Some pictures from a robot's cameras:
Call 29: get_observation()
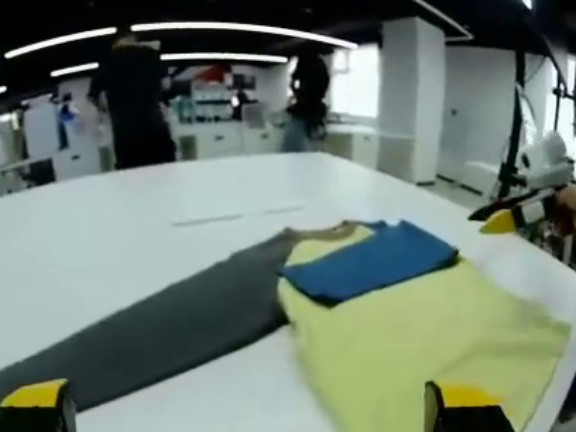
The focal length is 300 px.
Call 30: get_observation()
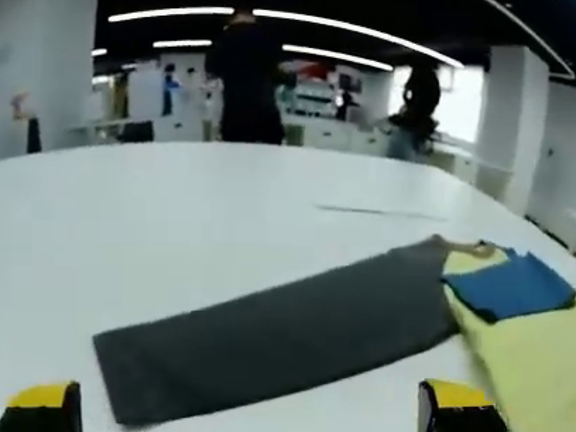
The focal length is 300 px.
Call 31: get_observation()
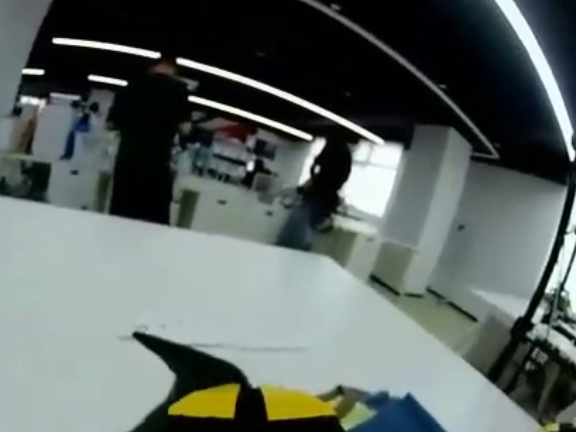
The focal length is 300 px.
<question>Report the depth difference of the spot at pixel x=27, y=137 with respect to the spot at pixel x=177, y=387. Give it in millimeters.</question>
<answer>The distance from the camera to the spot at pixel x=27, y=137 exceeds that to the spot at pixel x=177, y=387 by 1373mm.</answer>
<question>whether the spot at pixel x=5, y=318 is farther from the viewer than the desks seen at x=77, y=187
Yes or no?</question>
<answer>no</answer>
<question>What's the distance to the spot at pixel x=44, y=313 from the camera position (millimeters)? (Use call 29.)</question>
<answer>The range from the camera to the spot at pixel x=44, y=313 is 248mm.</answer>
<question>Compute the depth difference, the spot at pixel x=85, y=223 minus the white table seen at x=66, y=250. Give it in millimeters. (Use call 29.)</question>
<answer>The front-to-back separation from the white table seen at x=66, y=250 back to the spot at pixel x=85, y=223 is 113mm.</answer>
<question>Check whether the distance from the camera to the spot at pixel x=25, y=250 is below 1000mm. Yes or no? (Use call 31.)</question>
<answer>yes</answer>
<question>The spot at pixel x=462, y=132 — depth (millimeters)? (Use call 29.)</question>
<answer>The depth at the spot at pixel x=462, y=132 is 4215mm.</answer>
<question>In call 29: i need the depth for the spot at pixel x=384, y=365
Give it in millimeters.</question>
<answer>From the lens, the spot at pixel x=384, y=365 is about 233mm away.</answer>
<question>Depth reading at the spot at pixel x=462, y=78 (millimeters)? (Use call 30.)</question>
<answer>From the lens, the spot at pixel x=462, y=78 is about 4483mm away.</answer>
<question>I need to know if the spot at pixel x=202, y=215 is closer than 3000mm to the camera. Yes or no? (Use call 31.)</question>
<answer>yes</answer>
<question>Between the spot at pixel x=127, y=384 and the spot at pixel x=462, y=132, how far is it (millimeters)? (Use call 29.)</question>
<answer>Taking depth into account, the spot at pixel x=462, y=132 and the spot at pixel x=127, y=384 are 5273mm apart.</answer>
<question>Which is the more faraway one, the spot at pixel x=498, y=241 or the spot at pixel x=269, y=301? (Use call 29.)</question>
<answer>Comparing the spot at pixel x=269, y=301 and the spot at pixel x=498, y=241, the more distant object is the spot at pixel x=498, y=241.</answer>
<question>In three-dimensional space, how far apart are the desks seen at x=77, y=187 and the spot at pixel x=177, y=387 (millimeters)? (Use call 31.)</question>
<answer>Measured in 3D, the distance from the desks seen at x=77, y=187 to the spot at pixel x=177, y=387 is 2086mm.</answer>
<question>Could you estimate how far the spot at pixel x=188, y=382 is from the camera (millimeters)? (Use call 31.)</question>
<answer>Looking through the camera, the spot at pixel x=188, y=382 is about 295mm away.</answer>
